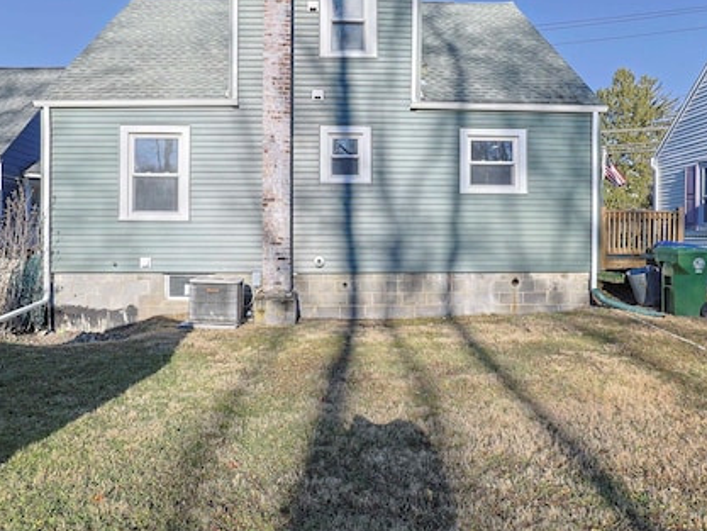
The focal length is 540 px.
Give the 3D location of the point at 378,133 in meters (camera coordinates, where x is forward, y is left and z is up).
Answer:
(8.91, -0.42, 2.21)

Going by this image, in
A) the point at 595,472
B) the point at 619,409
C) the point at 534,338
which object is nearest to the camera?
the point at 595,472

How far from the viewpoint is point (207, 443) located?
11.6ft

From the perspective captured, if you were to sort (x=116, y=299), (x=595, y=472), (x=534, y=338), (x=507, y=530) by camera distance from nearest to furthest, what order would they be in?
(x=507, y=530)
(x=595, y=472)
(x=534, y=338)
(x=116, y=299)

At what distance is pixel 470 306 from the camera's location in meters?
9.19

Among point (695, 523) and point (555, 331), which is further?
point (555, 331)

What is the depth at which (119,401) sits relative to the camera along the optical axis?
441 cm

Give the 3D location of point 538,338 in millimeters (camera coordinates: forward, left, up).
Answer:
(6832, -2317, -907)

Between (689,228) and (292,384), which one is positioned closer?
(292,384)

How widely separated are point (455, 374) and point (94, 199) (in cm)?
664

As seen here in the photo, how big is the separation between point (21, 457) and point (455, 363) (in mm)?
3890

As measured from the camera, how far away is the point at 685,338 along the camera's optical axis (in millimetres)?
6677

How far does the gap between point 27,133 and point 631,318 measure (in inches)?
710

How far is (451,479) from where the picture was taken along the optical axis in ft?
10.0

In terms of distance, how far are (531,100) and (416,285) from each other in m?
3.68

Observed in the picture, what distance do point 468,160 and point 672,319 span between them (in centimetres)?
391

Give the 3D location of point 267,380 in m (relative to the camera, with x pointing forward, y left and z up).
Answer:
(5.08, 0.81, -1.08)

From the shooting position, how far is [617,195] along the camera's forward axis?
2840 centimetres

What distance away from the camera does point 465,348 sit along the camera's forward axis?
6386mm

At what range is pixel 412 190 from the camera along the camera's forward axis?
900 cm

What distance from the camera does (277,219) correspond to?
8157mm

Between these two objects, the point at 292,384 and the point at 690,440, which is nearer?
the point at 690,440

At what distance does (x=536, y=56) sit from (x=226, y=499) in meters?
10.0
